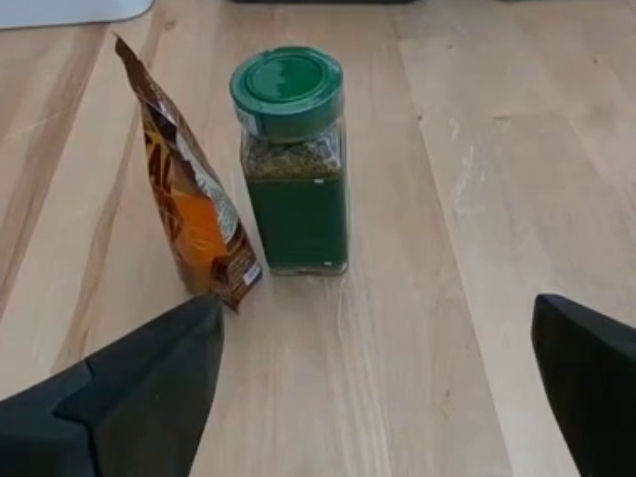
Input: Say how the jaws should travel, in their own frame, to arrive at the green-lidded jar.
Output: 2.7 cm to the left, then 0.1 cm up, then 11.8 cm forward.
Input: Is the orange-brown packet positioned less than 20 cm from the arm's fingertips?
Output: Yes.
